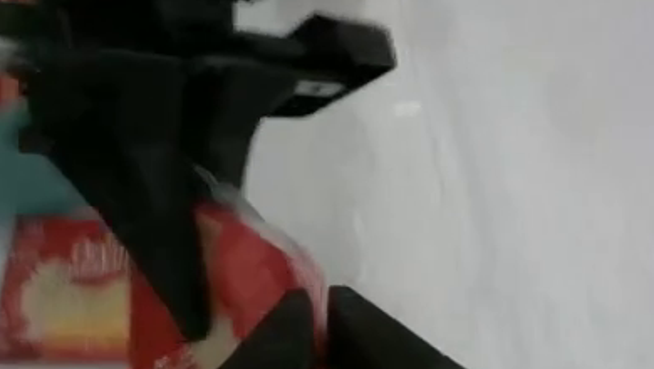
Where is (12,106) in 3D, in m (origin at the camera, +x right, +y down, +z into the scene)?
(-0.175, -0.044, 0.284)

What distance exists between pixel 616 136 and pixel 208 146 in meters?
0.29

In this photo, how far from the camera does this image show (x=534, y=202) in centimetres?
34.3

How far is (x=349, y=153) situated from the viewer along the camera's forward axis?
0.38 meters

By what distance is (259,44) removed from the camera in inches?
6.86

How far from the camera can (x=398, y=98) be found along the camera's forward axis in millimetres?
398

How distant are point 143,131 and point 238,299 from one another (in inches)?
1.96

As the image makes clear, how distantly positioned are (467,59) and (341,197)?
14.0 cm

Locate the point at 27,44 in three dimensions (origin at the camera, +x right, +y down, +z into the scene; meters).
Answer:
(-0.076, -0.036, 0.130)

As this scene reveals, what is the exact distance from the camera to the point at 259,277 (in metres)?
0.13

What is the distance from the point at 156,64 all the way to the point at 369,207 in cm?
23.7

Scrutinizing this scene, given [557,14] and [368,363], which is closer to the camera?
[368,363]

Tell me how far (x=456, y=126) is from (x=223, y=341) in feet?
0.91

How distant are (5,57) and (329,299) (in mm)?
99

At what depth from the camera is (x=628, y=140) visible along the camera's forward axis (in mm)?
356

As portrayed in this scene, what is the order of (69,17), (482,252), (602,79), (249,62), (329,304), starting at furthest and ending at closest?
(602,79), (482,252), (249,62), (69,17), (329,304)

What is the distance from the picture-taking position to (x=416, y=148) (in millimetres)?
374

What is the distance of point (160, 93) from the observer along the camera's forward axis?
13.6 cm

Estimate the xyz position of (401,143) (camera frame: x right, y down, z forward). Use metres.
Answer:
(0.049, -0.027, 0.377)

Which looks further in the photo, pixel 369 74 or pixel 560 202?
pixel 560 202

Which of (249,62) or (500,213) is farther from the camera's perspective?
(500,213)

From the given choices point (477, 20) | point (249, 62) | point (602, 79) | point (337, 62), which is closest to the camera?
point (249, 62)

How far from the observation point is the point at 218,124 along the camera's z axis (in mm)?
162
